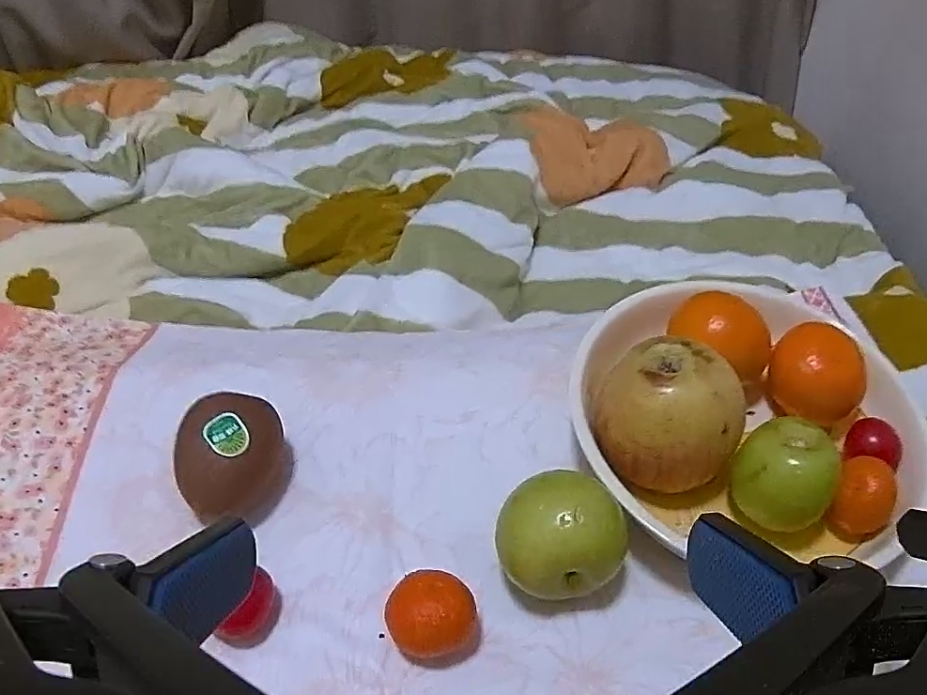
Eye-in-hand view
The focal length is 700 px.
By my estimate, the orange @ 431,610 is 10.1 in from the camera.
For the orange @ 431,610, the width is 1.4 in.
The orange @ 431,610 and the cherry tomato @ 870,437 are 9.4 in apart.
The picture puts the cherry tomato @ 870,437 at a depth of 12.6 in.
